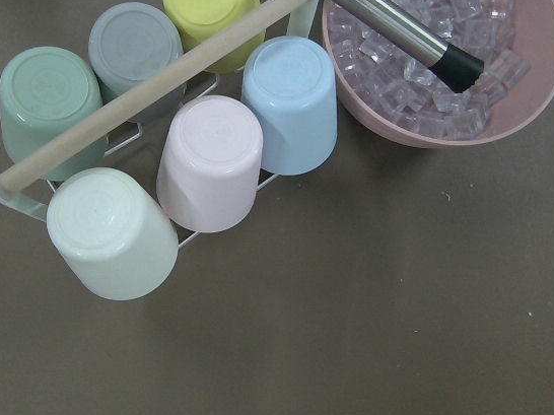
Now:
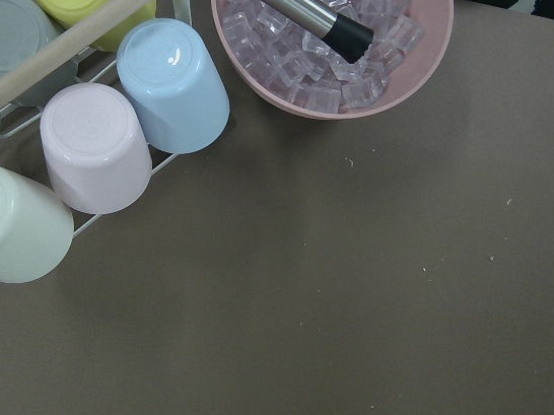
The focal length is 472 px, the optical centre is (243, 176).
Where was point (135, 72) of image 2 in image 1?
[264, 86]
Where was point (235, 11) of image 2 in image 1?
[339, 40]
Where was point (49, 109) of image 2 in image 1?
[179, 117]
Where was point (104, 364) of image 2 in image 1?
[187, 396]
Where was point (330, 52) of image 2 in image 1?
[432, 82]
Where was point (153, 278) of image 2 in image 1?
[241, 307]
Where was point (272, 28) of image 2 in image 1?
[375, 57]
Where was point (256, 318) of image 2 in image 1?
[347, 356]
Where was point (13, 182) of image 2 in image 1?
[140, 188]
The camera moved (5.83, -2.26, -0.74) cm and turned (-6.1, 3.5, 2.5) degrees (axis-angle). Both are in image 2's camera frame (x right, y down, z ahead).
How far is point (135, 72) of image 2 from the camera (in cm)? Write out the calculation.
Same point in image 1: (264, 86)
Lens distortion: small
With the camera's turn undone = (264, 86) rotated by (6.1, -3.5, -2.5) degrees = (230, 32)
Shift in x = 230 - 135 = 95 px
Pixels from centre = 230 - 243 = -13 px
Depth = (focal length * move right - pixels from centre * move ahead) / shift = (472 * 5.83 - (-13) * (-0.74)) / 95 = (2751.76 - 9.62) / 95 = 2742.14 / 95 = 28.9 cm
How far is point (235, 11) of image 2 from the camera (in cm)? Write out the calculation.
Same point in image 1: (339, 40)
Lens distortion: small
With the camera's turn undone = (339, 40) rotated by (6.1, -3.5, -2.5) degrees = (305, -18)
Shift in x = 305 - 235 = 70 px
Pixels from centre = 305 - 243 = 62 px
Depth = (focal length * move right - pixels from centre * move ahead) / shift = (472 * 5.83 - 62 * (-0.74)) / 70 = (2751.76 - (-45.88)) / 70 = 2797.64 / 70 = 40.0 cm
